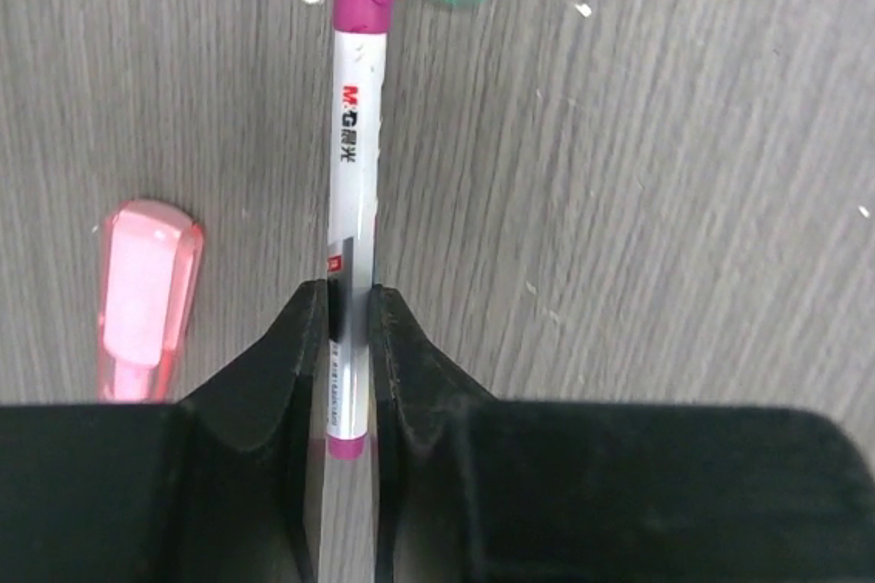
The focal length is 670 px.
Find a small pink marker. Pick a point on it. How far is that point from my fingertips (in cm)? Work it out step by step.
Where the fingertips would meet: pixel (342, 296), depth ≈ 14.9 cm
Small pink marker: pixel (153, 235), depth ≈ 18.0 cm
Ahead = object depth - fingertip depth = 18.0 - 14.9 = 3.1 cm
Right of the fingertips ≈ -5.1 cm
Down from the fingertips ≈ -1.3 cm
Distance = √(ahead² + right² + down²) = √(3.1² + (-5.1)² + (-1.3)²) = 6.1 cm
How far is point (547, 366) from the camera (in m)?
0.182
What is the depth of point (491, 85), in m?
0.157
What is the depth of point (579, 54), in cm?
15.0
